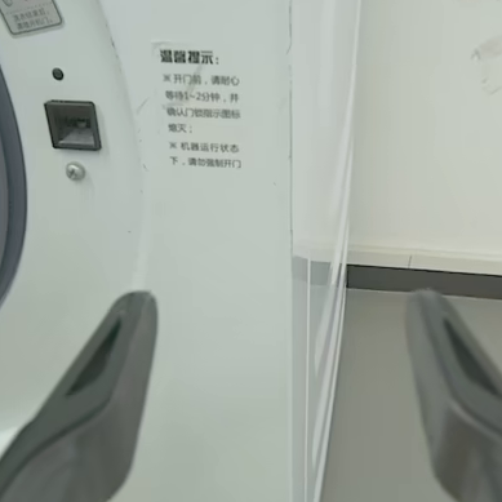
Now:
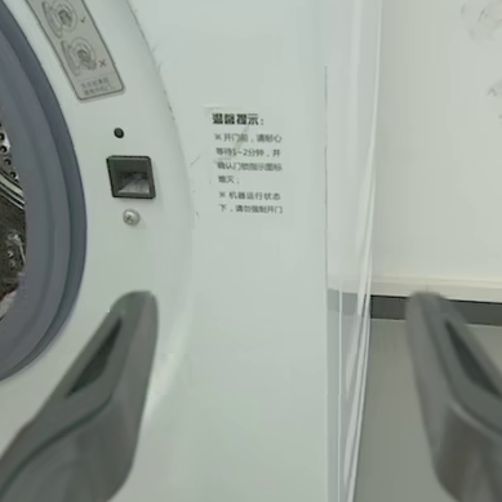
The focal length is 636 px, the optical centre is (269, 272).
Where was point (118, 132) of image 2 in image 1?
[56, 73]
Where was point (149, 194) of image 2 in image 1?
[94, 145]
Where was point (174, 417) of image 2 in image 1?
hidden
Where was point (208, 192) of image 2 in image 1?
[157, 143]
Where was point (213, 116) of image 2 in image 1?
[161, 53]
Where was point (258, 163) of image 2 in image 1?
[213, 109]
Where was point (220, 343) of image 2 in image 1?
[174, 312]
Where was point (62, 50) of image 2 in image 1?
out of view
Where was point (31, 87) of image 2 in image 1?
out of view
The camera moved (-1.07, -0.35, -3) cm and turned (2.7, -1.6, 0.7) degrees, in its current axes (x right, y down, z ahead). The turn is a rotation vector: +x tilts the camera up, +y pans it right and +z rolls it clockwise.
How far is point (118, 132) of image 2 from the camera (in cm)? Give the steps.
Match in image 1: (56, 73)
Lens distortion: small
With the camera's turn undone = (56, 73) rotated by (-2.7, 1.6, -0.7) degrees = (76, 109)
Disparity in x = 76 - 118 = -42 px
Pixels from centre = 76 - 269 = -193 px
Depth = (focal length · move right - pixels from centre · move ahead) / disparity = (636 · (-1.07) - (-193) · (-3)) / (-42) = (-680.52 - 579) / (-42) = -1259.52 / (-42) = 30.0 cm
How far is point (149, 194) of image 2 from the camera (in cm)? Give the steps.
Match in image 1: (94, 145)
Lens distortion: small
With the camera's turn undone = (94, 145) rotated by (-2.7, 1.6, -0.7) degrees = (113, 179)
Disparity in x = 113 - 149 = -36 px
Pixels from centre = 113 - 269 = -156 px
Depth = (focal length · move right - pixels from centre · move ahead) / disparity = (636 · (-1.07) - (-156) · (-3)) / (-36) = (-680.52 - 468) / (-36) = -1148.52 / (-36) = 31.9 cm
